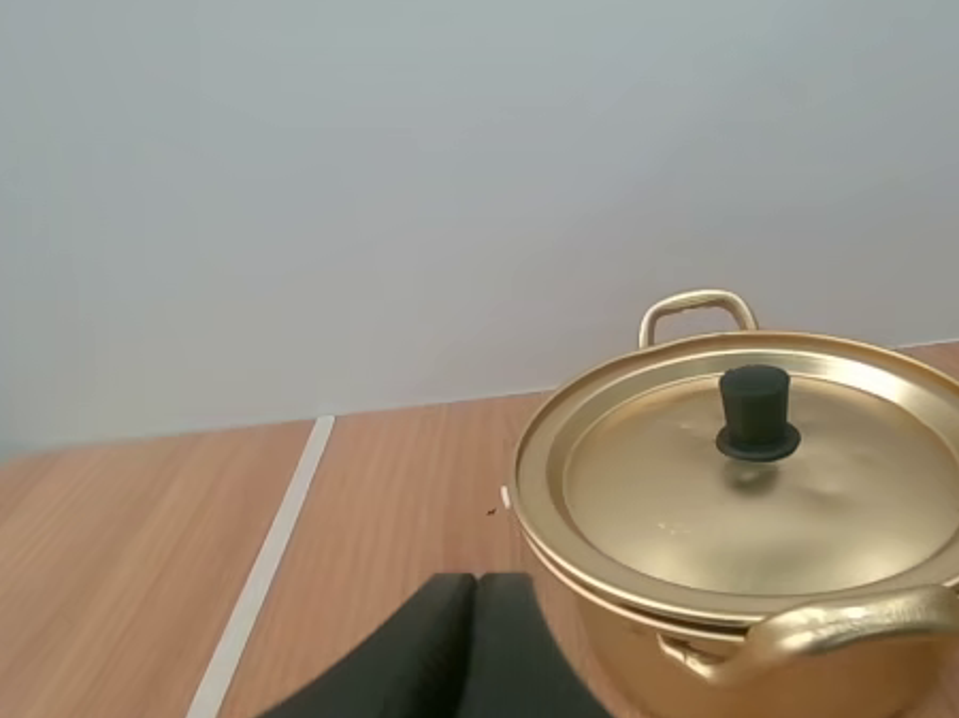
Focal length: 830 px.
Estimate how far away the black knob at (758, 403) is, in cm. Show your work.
Physical size: about 3.2 cm
Opposite edges: (758, 365), (758, 461)
Size in the image = 461 - 365 = 96 px
Depth = focal length * physical size / size in the image = 830 * 3.2 / 96 = 27.7 cm
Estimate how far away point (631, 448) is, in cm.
29.6
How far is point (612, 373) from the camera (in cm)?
34.5
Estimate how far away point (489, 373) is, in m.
0.494
